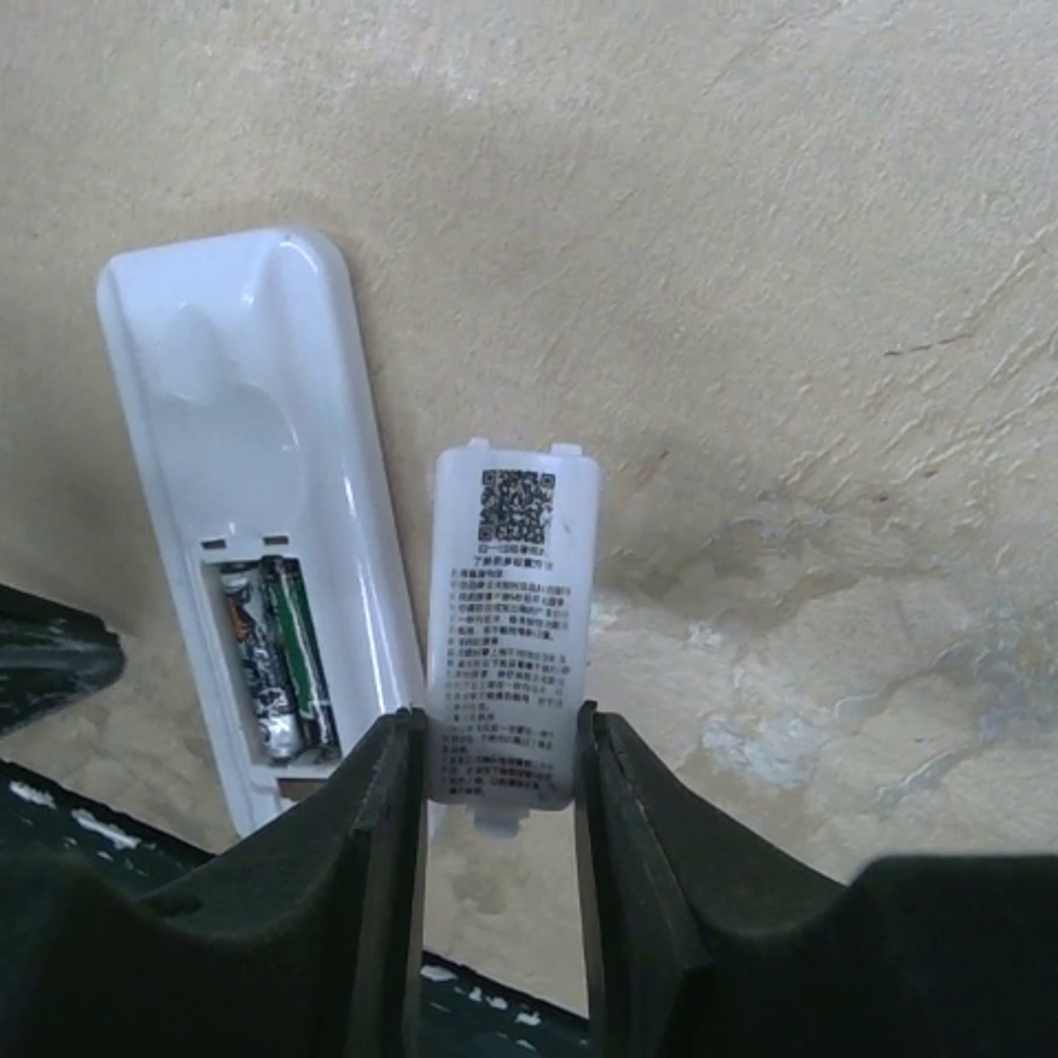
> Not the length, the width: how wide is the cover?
2.4 centimeters.
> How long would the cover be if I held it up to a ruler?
5.6 centimeters.
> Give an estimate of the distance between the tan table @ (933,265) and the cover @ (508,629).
9.4 centimeters.
